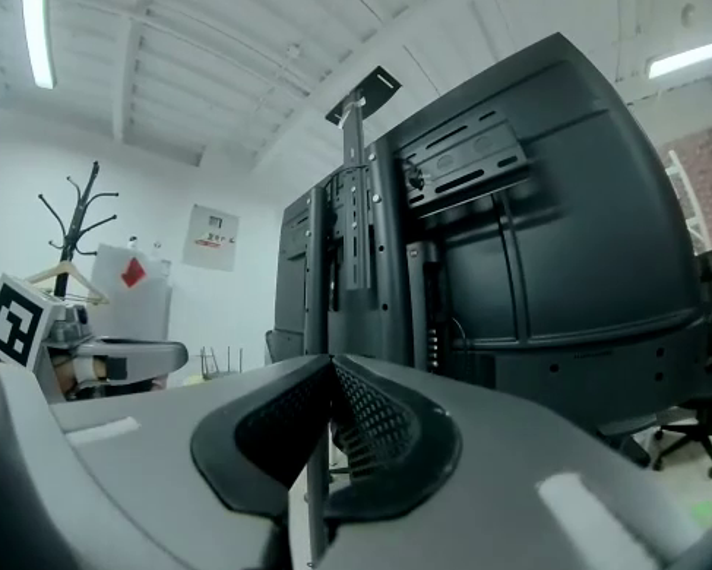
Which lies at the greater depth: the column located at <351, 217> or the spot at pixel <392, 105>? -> The spot at pixel <392, 105>.
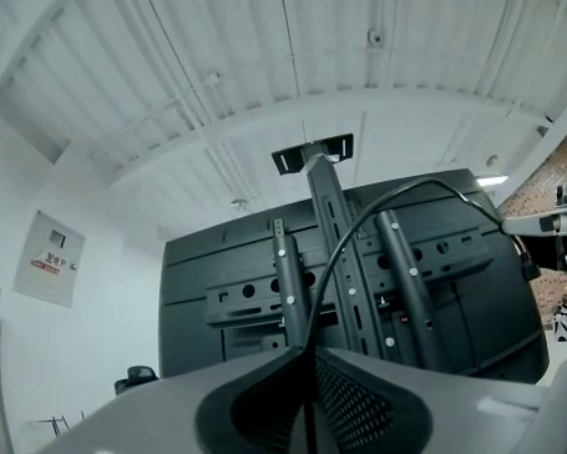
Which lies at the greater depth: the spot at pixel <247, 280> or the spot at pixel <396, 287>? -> The spot at pixel <247, 280>.
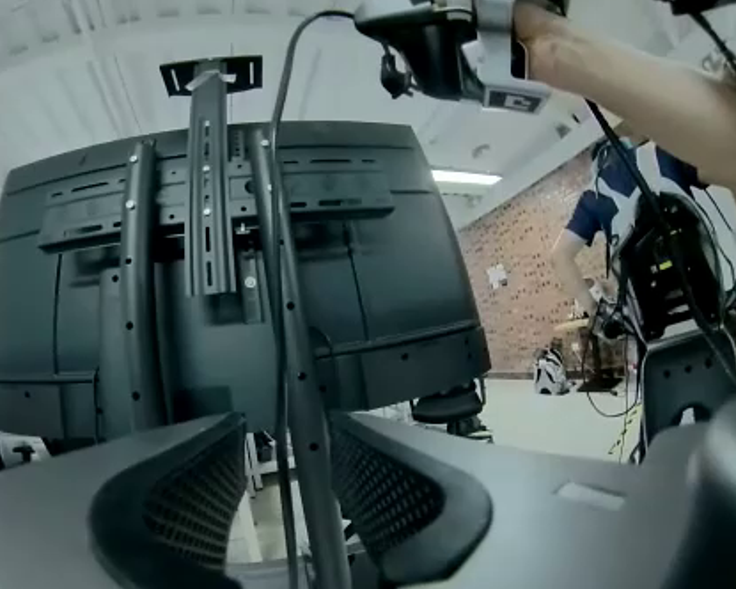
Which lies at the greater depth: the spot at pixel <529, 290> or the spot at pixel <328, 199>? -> The spot at pixel <529, 290>.
